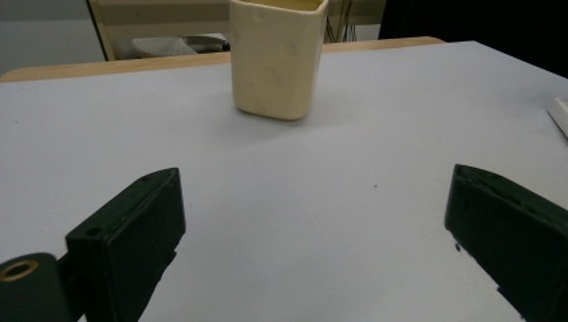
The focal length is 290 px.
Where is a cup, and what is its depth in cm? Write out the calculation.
Pixel: (277, 57)
Opposite edges: (231, 60), (319, 60)
Size in pixels = 319 − 231 = 88 px
Actual size ≈ 8.4 cm
Distance from the camera = focal length × actual size ÷ size in pixels = 290 × 8.4 ÷ 88 = 27.7 cm
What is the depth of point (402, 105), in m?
0.36
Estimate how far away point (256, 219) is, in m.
0.21
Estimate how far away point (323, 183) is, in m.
0.25
